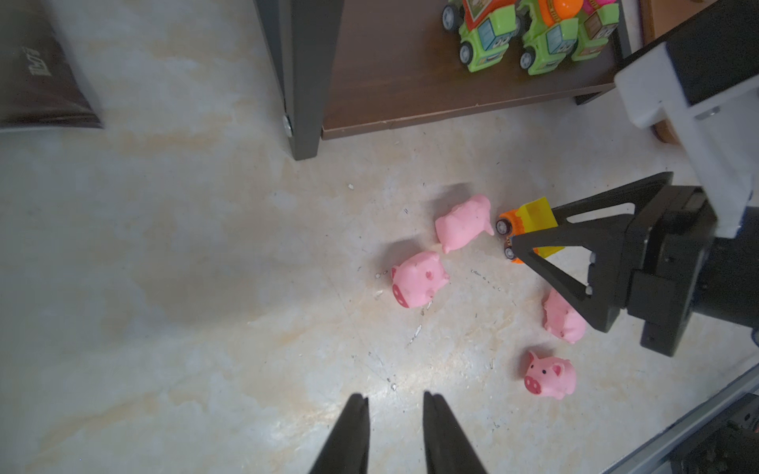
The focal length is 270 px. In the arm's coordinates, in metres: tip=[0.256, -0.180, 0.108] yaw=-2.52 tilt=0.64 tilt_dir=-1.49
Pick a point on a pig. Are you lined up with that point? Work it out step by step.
Pig: pixel (459, 226)
Going straight down, the gripper lands at: (336, 332)
Gap right in the picture ≈ 0.083 m
Gap up in the picture ≈ 0.069 m
Picture right, in the arm's axes = (cos(yaw), sin(yaw)) = (cos(-2.52), sin(-2.52)) = (-0.813, -0.582)
Picture up, in the arm's axes = (-sin(yaw), cos(yaw)) = (0.582, -0.813)
Move = gap right · picture right + gap up · picture up = 0.083 · (-0.813, -0.582) + 0.069 · (0.582, -0.813) = (-0.027, -0.104) m
Goal = tip + move = (0.256, -0.180) + (-0.027, -0.104) = (0.229, -0.284) m
Distance to move = √((-0.027)² + (-0.104)²) = 0.107 m
Lined up (within 0.02 m)? 0.107 ≥ 0.02, so no
